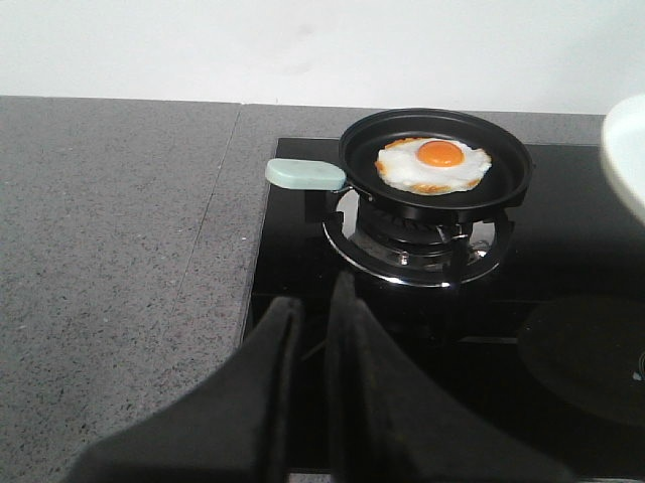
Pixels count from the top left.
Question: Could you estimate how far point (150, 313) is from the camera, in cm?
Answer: Approximately 39.4 centimetres.

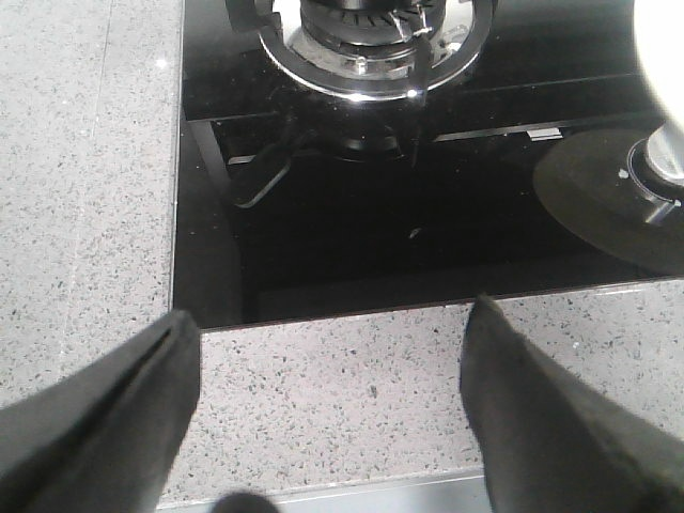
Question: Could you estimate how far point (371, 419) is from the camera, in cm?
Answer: Approximately 27.1 centimetres.

